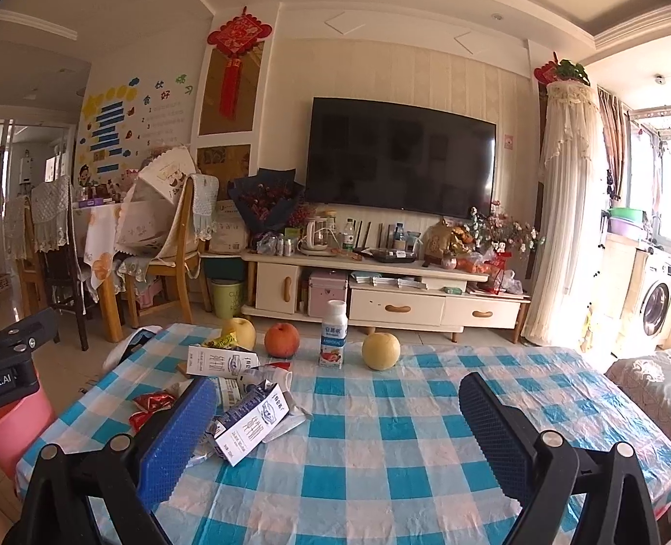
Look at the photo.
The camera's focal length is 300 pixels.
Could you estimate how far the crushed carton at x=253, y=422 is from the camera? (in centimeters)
35.6cm.

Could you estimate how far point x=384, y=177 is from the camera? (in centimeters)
180.4cm.

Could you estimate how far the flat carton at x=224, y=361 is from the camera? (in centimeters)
50.5cm.

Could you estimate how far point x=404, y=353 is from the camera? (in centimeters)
67.7cm.

